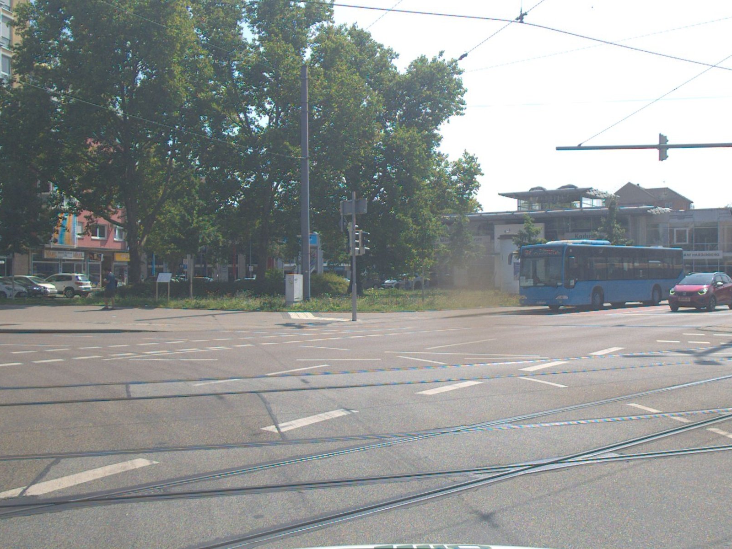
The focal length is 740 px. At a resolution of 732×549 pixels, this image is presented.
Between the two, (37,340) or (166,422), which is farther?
(37,340)

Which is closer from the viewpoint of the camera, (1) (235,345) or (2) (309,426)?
(2) (309,426)

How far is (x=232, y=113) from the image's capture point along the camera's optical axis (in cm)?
4458

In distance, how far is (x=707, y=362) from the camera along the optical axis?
1247 cm

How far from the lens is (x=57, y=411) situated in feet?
28.1

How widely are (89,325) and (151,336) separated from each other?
15.9 feet

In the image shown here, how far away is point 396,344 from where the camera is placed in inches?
628

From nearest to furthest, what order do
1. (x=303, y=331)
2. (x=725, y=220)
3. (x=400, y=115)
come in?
(x=303, y=331), (x=400, y=115), (x=725, y=220)

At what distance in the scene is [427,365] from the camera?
1234 centimetres

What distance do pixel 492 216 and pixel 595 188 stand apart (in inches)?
490

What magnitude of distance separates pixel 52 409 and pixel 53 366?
4.03 meters

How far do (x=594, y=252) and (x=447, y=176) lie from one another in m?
19.5

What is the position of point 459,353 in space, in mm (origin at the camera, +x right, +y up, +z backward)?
(1786, -1442, -14013)

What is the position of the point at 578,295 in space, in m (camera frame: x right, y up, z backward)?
(9.29, -0.86, -31.94)

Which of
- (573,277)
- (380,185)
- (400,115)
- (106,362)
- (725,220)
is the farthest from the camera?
(725,220)

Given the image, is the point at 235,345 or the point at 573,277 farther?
the point at 573,277

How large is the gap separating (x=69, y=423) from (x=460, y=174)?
155ft

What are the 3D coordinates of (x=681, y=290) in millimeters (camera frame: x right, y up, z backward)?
(13084, -647, -30154)

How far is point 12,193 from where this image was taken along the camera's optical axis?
39190 millimetres

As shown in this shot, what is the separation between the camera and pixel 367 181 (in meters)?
59.3

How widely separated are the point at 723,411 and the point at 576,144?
20927 mm

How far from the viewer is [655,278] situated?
3690 cm

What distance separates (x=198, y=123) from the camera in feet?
130
